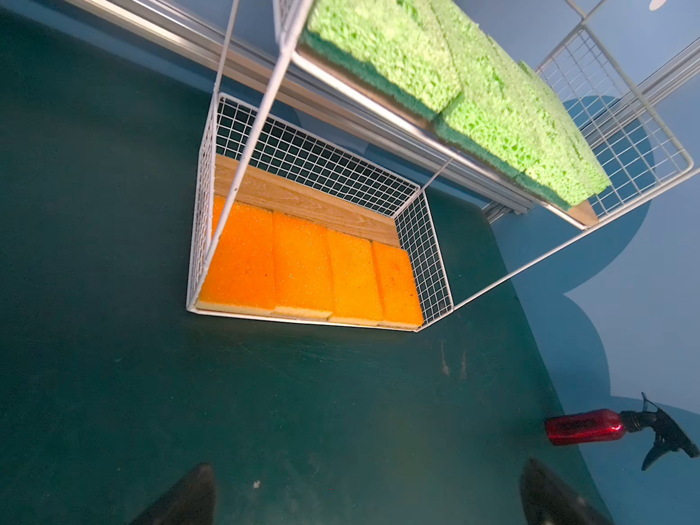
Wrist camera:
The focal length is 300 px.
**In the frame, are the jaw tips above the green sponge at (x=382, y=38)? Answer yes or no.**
No.

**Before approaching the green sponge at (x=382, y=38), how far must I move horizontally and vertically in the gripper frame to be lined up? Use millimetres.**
It's 6 millimetres to the right and 115 millimetres up.

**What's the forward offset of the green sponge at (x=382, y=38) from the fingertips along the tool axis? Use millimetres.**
That'd be 69 millimetres.

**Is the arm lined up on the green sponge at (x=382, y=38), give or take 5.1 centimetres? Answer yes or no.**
no

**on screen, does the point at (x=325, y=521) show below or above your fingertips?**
In the 2D image, the point at (x=325, y=521) is below the fingertips.

